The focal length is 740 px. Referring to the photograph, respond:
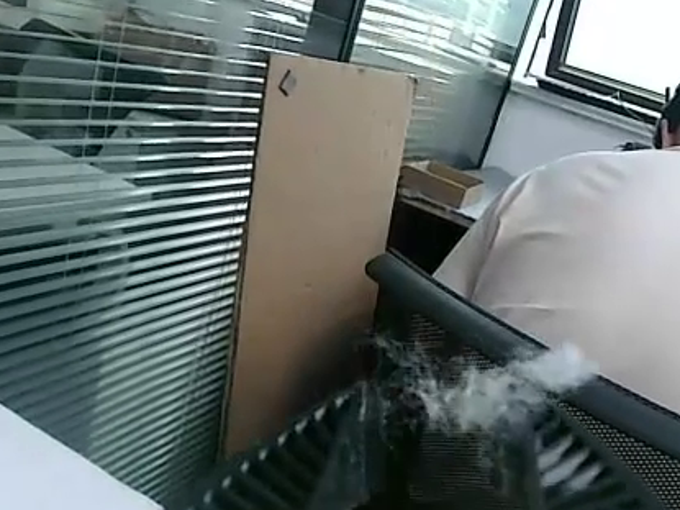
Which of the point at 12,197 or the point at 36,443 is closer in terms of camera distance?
the point at 36,443

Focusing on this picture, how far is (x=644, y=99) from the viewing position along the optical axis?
85.04 inches

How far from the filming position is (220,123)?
1178mm

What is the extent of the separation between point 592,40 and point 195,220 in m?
1.55

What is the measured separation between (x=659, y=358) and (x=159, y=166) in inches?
30.24

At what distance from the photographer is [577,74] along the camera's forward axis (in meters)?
2.26

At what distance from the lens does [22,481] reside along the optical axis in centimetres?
51.2

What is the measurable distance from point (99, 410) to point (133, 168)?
38.0 centimetres

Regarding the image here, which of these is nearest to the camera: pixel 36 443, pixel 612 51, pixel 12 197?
pixel 36 443

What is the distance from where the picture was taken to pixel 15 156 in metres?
0.93

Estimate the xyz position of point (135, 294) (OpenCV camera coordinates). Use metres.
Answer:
(-0.307, 0.060, 1.158)

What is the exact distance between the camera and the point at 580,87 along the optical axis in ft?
7.36

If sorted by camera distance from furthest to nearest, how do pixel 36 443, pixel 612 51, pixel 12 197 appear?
pixel 612 51
pixel 12 197
pixel 36 443

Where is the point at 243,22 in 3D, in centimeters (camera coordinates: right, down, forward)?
(-14.2, -34.7, 114.4)

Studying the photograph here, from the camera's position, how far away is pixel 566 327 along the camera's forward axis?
644 millimetres

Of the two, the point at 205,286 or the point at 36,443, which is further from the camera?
the point at 205,286

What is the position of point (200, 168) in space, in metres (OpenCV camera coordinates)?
(-0.213, -0.134, 1.179)

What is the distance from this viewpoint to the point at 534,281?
68.0 centimetres

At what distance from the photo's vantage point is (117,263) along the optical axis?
3.642 feet

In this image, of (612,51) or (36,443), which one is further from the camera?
(612,51)

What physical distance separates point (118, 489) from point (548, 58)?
2088 millimetres

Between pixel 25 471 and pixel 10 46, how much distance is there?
21.44 inches
